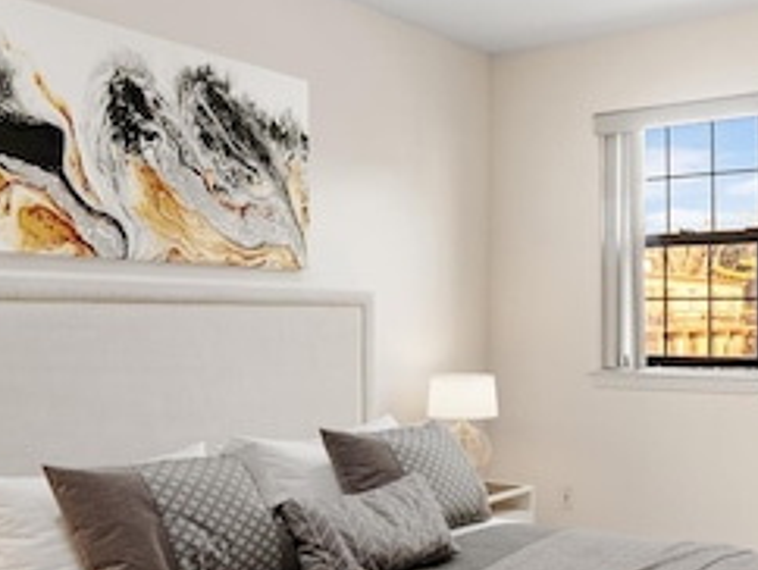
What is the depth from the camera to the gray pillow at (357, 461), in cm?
319.0
